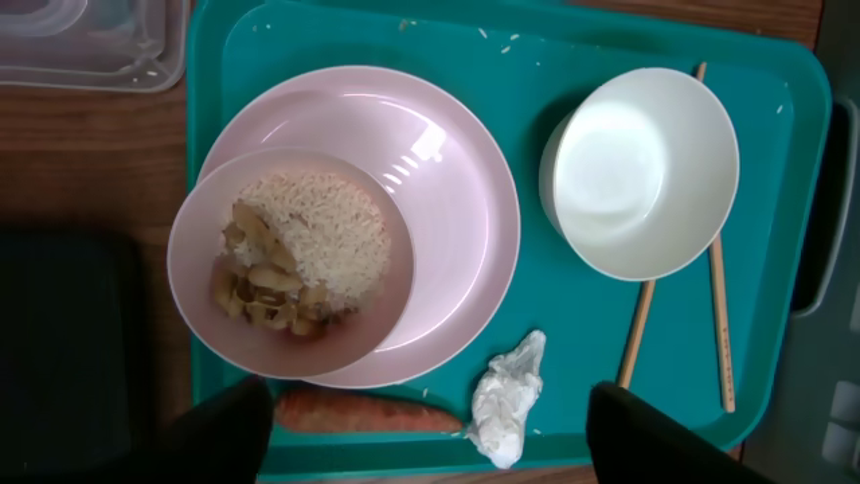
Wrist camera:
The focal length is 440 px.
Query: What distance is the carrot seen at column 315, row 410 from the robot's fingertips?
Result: 19 centimeters
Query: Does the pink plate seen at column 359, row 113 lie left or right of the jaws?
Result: left
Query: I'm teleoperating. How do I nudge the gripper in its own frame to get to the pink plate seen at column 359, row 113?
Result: 4 centimeters to the left, then 3 centimeters up, then 19 centimeters forward
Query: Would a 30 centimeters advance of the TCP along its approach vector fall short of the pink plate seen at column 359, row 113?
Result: no
